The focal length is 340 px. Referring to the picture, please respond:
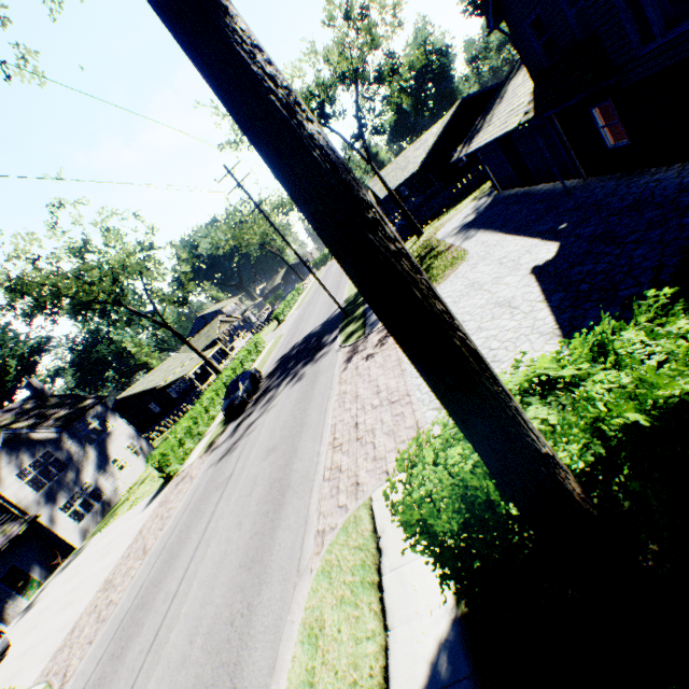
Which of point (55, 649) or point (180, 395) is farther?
point (180, 395)

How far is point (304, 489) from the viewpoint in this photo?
32.0ft

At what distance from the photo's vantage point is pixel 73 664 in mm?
10695

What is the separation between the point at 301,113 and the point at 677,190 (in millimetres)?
11724

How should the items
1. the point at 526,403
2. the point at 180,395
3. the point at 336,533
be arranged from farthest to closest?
1. the point at 180,395
2. the point at 336,533
3. the point at 526,403

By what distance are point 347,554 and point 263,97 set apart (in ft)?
23.7

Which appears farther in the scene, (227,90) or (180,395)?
(180,395)

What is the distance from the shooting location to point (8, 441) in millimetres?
23531

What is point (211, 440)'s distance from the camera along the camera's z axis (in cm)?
2153

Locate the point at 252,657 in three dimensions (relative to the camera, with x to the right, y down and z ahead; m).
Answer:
(-1.70, 5.78, 6.36)

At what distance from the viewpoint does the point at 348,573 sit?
6.30 metres

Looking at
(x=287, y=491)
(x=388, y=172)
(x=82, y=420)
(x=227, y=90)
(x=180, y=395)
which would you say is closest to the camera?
(x=227, y=90)

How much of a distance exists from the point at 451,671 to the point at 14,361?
74.6 m

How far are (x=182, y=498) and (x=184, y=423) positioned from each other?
801cm

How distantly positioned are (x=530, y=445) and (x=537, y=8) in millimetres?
14909

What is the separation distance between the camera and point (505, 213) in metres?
18.1

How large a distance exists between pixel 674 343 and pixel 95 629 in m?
17.2

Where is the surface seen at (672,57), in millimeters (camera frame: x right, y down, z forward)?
(6947, -6080, 7301)

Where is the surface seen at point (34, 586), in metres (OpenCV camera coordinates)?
(-19.19, 14.98, 21.36)

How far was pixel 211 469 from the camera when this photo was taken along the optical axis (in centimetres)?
1705

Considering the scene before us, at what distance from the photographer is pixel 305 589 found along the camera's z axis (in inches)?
263

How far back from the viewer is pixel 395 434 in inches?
350

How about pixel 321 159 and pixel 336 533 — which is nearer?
pixel 321 159
